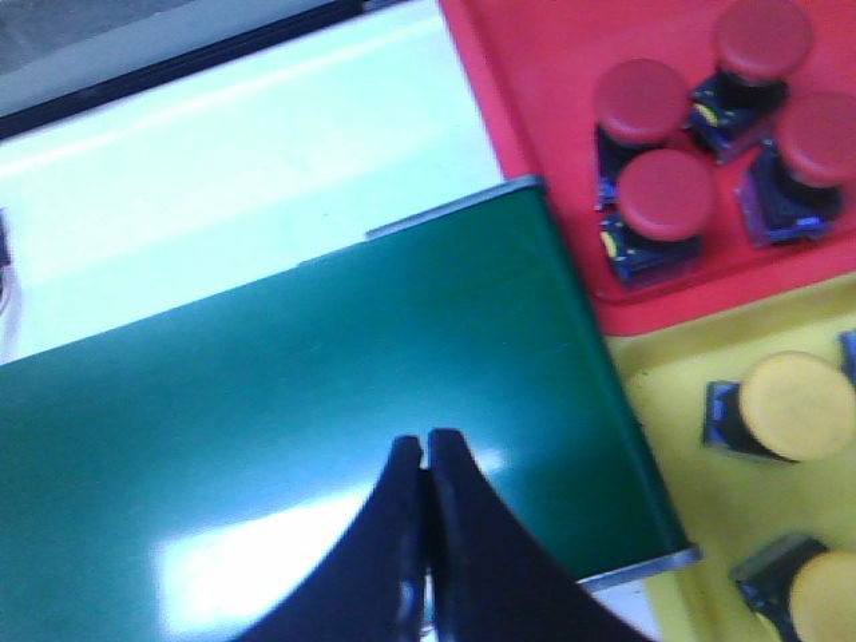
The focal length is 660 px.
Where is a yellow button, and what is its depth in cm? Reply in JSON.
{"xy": [797, 401], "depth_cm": 23.0}
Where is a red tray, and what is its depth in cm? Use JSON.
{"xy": [537, 56], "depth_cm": 37.2}
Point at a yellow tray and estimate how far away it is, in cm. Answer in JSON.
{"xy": [736, 504], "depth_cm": 29.3}
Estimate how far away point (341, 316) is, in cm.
27.3
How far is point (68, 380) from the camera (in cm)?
28.4
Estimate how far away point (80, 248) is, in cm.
38.6
